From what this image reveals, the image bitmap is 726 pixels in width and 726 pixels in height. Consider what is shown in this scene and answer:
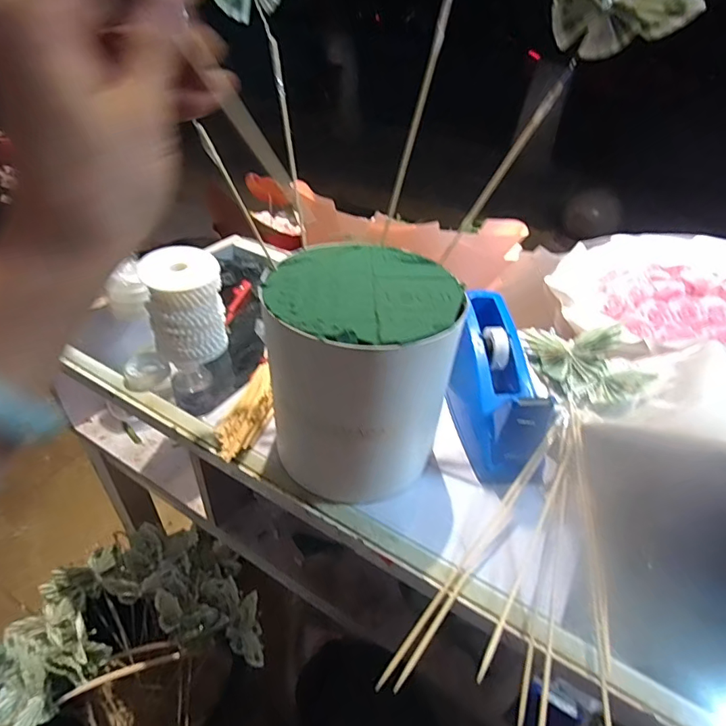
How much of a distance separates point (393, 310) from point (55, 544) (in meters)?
1.26

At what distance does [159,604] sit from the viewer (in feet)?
2.36

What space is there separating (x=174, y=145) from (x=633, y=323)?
0.81m

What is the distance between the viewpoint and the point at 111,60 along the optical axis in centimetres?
16.9

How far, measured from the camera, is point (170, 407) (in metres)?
0.53

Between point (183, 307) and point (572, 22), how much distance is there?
1.481 feet

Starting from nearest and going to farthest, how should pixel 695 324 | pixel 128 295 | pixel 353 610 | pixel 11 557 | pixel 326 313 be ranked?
pixel 326 313
pixel 353 610
pixel 128 295
pixel 695 324
pixel 11 557

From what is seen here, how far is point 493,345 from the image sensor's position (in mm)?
512

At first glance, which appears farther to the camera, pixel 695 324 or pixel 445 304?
pixel 695 324

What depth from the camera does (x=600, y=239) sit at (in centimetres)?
100.2

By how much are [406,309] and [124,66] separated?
9.50 inches

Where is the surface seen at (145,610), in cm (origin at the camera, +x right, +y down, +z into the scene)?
(-37.3, 42.5, 80.7)

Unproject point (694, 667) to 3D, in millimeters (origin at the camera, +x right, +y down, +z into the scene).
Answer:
(297, 273, 421)

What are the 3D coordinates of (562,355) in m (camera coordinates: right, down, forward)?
(0.215, -0.008, 0.506)

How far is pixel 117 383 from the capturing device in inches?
22.01

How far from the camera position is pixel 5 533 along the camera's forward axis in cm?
116.8

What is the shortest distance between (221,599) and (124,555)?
17.5 centimetres

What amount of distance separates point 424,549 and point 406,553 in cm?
1.6

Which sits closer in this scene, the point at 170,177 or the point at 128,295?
the point at 170,177

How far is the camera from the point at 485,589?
0.40 metres

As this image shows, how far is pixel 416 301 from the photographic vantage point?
1.248 ft

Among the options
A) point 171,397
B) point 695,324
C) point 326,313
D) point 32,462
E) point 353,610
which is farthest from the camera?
point 32,462

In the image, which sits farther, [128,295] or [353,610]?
[128,295]
